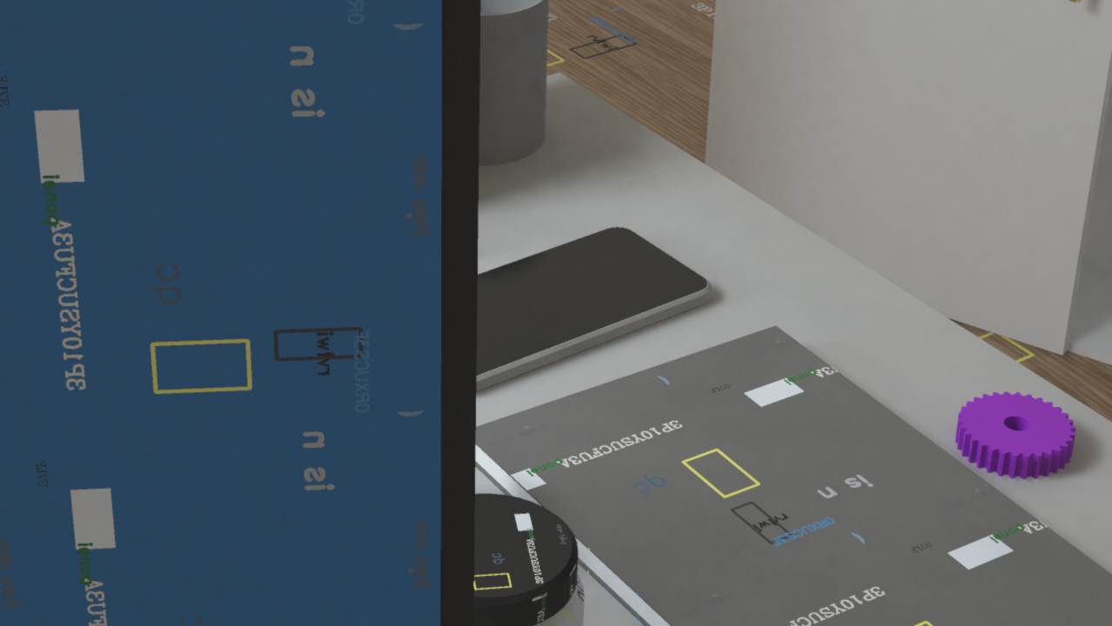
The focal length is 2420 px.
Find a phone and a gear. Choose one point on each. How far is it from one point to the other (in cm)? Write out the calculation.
Phone: pixel (576, 301), depth ≈ 111.7 cm
Gear: pixel (1015, 435), depth ≈ 102.6 cm
Difference in the image plane ≈ 19.4 cm
Depth difference = 111.7 − 102.6 = 9.1 cm
Distance = √(difference in the image plane² + depth difference²) = √(19.4² + 9.1²) = 21.4 cm
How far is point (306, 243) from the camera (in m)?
0.585
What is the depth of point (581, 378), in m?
1.076
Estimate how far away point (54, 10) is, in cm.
54.7
